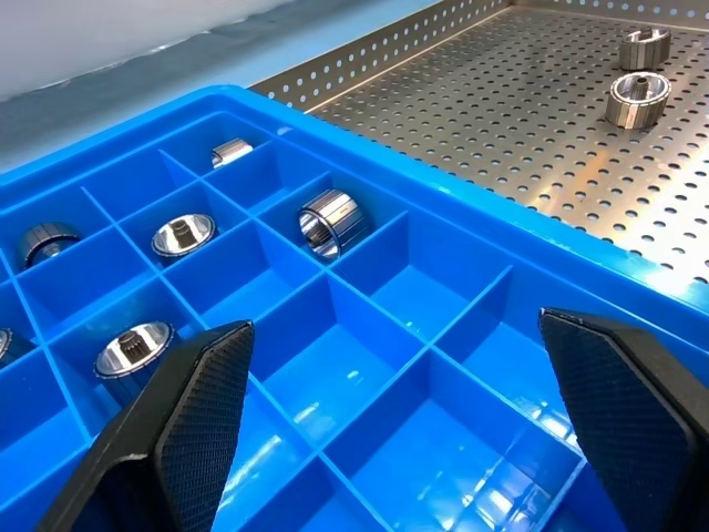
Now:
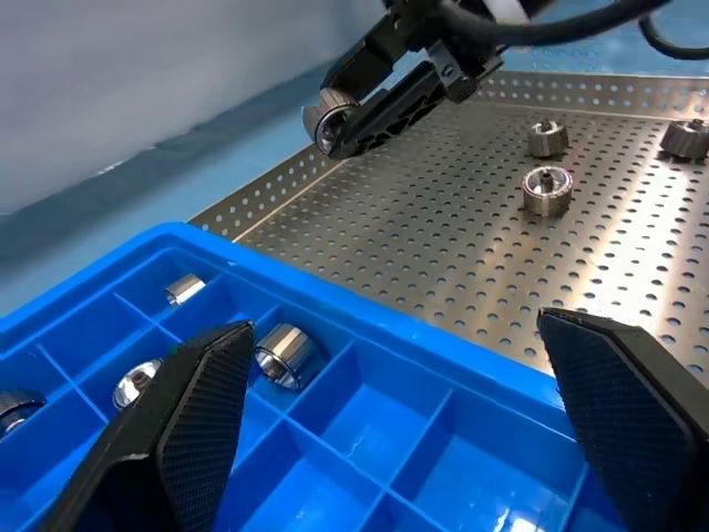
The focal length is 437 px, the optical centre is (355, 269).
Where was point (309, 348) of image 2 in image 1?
[357, 217]
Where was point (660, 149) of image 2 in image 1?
out of view
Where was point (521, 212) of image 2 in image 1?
[600, 123]
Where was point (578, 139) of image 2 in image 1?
[679, 56]
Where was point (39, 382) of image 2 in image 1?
[83, 219]
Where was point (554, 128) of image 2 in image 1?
[656, 35]
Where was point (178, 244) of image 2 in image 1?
[230, 108]
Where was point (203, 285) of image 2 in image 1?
[250, 149]
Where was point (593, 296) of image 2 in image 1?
[674, 211]
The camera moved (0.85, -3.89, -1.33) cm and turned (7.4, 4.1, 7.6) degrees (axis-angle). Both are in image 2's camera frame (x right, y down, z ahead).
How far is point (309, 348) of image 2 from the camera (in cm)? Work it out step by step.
In image 1: (357, 217)
Lens distortion: small
Without the rotation = (357, 217) rotated by (-7.4, -4.1, -7.6) degrees = (323, 276)
Disparity in y = 276 - 348 = -72 px
Pixels from centre = 276 - 269 = 7 px
Depth = (focal length * move down - pixels from centre * move ahead) / disparity = (437 * (-3.89) - 7 * (-1.33)) / (-72) = (-1699.93 - (-9.31)) / (-72) = -1690.62 / (-72) = 23.5 cm
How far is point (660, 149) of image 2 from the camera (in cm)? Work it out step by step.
In image 1: out of view, so can't triangulate
Depth: about 37.8 cm
